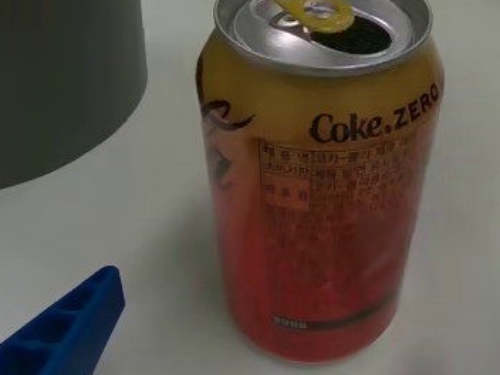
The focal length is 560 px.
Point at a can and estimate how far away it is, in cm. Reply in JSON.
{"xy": [318, 117], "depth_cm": 12.6}
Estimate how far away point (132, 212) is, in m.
0.248
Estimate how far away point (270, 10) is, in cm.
14.1
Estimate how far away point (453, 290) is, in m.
0.223
